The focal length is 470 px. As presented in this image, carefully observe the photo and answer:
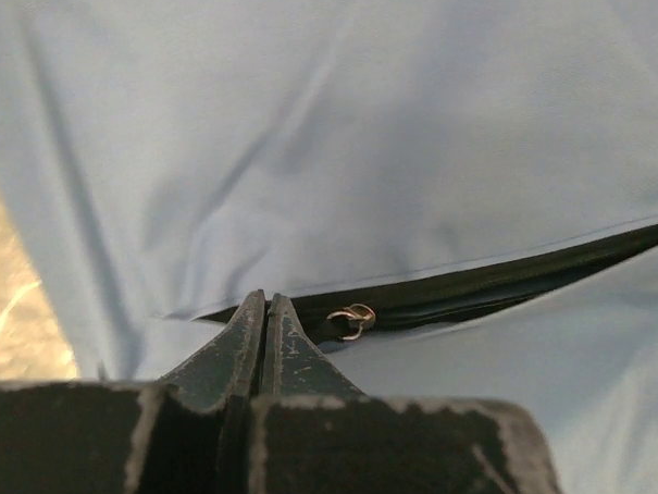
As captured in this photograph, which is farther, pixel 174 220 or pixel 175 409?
pixel 174 220

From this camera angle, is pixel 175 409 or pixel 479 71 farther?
pixel 479 71

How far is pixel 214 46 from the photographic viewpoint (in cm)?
15.5

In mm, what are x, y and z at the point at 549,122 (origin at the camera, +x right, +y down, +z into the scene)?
(71, -41, 158)

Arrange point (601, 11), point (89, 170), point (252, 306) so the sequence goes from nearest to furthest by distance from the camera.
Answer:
point (252, 306)
point (601, 11)
point (89, 170)

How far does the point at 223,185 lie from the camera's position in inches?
6.67

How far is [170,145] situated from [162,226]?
0.031 m

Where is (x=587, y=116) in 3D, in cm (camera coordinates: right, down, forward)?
(8.4, -4.2, 15.9)

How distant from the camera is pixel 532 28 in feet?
0.500

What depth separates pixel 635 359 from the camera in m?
0.247

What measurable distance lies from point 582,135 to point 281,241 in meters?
0.107

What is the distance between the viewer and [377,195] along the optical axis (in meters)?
0.168

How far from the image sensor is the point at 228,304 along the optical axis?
0.176 meters

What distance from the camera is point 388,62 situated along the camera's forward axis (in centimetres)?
15.7

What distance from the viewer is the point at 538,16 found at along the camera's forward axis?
0.498 feet

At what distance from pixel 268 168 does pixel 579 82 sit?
10.6 centimetres

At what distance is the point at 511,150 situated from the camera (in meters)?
0.160

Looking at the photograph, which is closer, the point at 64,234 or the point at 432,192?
the point at 432,192

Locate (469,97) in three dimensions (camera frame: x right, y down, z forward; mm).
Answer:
(45, -49, 157)

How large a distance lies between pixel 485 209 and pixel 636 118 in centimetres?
5.6

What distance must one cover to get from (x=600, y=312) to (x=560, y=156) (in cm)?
11.1

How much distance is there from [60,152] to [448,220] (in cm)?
15.2

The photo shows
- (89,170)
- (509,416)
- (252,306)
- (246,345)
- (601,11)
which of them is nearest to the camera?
(509,416)
